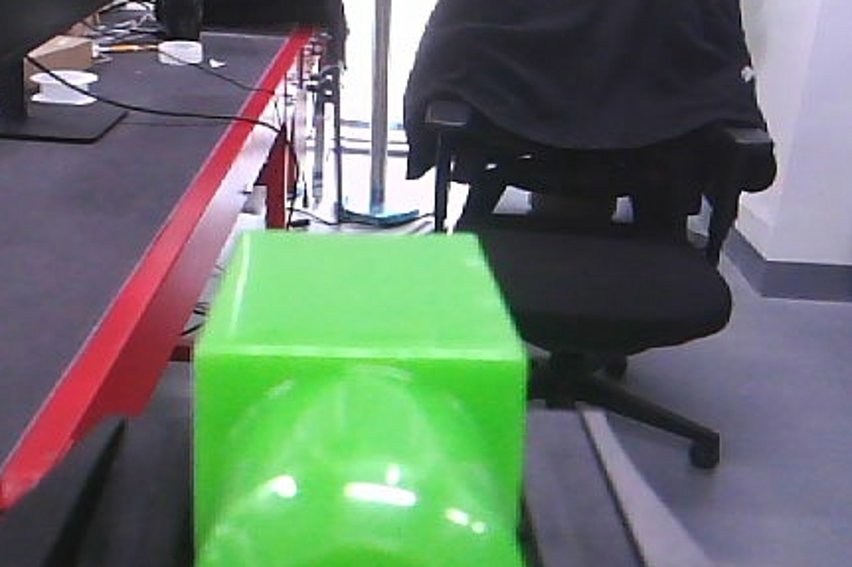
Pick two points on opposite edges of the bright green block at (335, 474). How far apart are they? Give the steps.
Real span ≈ 3.1 cm
Opposite edges: (192, 474), (522, 474)
Apparent span = 522 - 192 = 330 px
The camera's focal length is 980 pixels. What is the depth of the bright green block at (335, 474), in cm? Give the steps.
Depth = focal length * real span / apparent span = 980 * 3.1 / 330 = 9.2 cm
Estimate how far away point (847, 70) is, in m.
2.464
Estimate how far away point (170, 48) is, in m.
1.847
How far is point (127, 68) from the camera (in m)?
1.784
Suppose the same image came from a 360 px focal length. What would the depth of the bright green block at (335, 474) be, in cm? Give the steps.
Depth = focal length * real span / apparent span = 360 * 3.1 / 330 = 3.4 cm
